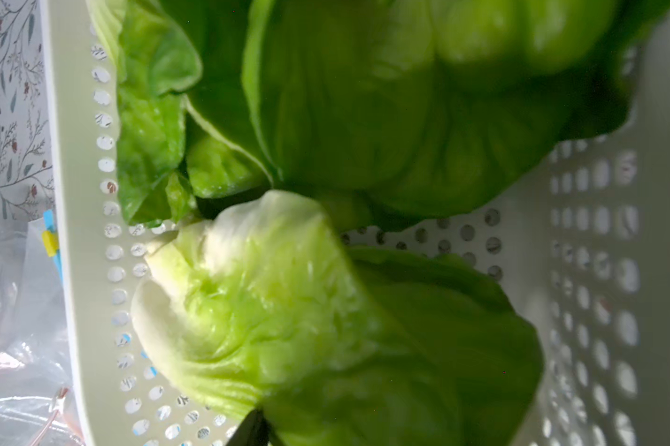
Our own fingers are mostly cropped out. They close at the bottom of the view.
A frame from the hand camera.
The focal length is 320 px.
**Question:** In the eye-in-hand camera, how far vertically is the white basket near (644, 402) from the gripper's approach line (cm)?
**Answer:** up by 3.0 centimetres

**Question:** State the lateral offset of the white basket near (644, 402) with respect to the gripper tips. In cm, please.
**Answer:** right by 6.5 centimetres

